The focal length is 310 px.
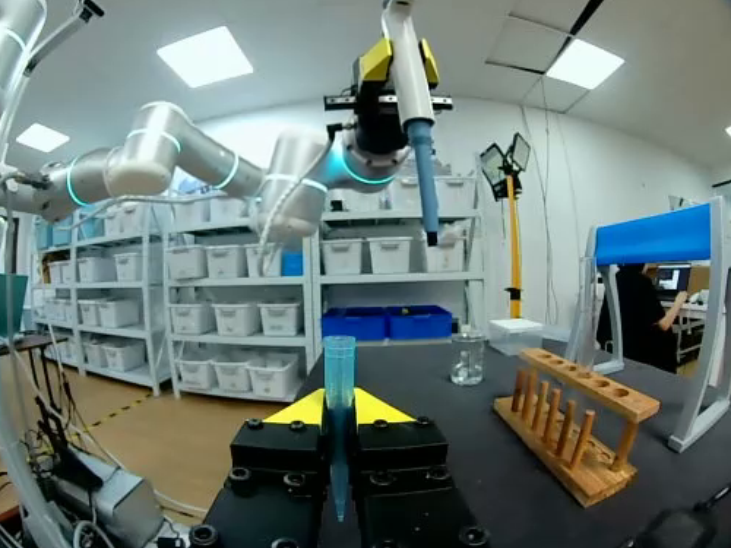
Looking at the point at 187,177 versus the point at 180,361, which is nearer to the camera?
the point at 180,361

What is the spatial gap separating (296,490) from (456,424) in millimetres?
351

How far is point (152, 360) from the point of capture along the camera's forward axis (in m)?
2.026

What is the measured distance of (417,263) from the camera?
86.82 inches

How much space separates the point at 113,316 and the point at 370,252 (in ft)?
7.651

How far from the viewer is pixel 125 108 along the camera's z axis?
2.017 metres

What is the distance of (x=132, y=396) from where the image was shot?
1853mm

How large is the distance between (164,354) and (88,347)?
97.9 cm

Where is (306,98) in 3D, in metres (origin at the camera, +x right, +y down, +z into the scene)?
(-0.533, -1.676, 2.565)

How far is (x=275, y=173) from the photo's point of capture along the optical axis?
44.7cm

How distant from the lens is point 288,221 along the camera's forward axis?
17.11 inches

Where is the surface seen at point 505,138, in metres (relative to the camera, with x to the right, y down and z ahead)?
(1.347, -1.286, 2.525)

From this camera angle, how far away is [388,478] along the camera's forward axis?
70mm

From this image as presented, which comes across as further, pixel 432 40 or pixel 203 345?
pixel 203 345

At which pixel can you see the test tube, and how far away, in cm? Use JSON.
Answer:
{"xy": [339, 379], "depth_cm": 10.5}

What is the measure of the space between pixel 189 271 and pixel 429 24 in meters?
2.460

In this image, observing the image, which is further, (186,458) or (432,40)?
(432,40)

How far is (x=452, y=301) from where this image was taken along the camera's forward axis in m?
2.514
